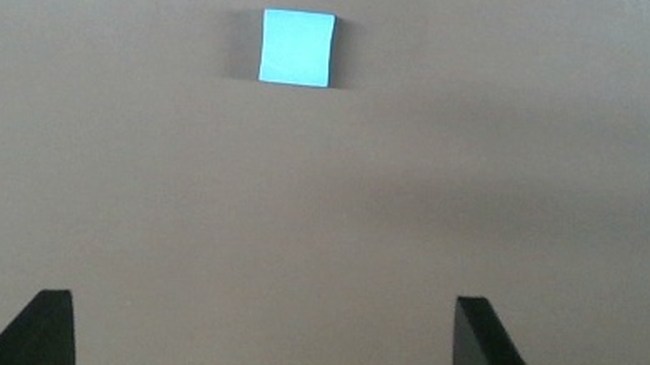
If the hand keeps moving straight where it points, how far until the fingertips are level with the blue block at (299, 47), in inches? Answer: 15 inches
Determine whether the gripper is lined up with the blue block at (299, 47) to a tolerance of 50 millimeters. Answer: no
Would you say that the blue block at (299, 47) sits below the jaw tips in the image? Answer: no
